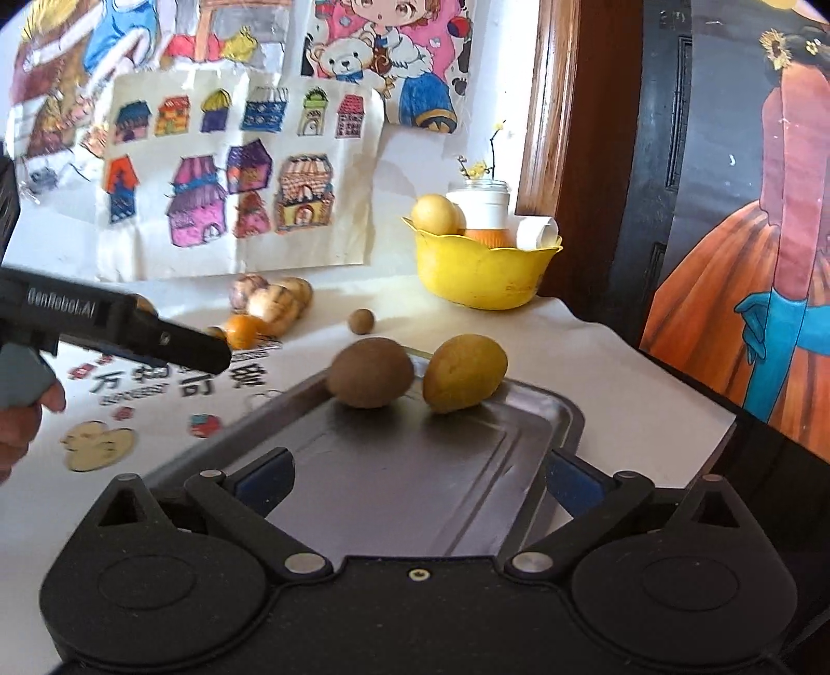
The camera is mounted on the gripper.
[request] is the brown round fruit at (x=371, y=372) over 2.9cm wide
a) No
b) Yes
[reply] b
[request] Depth to the yellow oval fruit at (x=464, y=378), please.
a) 27.2cm
b) 72.3cm
c) 44.3cm
[reply] a
[request] Which is the far one, the metal tray at (x=524, y=415) or the white-covered desk at (x=596, y=363)?
a) the white-covered desk
b) the metal tray
[reply] a
[request] Give me the depth of the brown round fruit at (x=371, y=372).
a) 50.2cm
b) 27.5cm
[reply] b
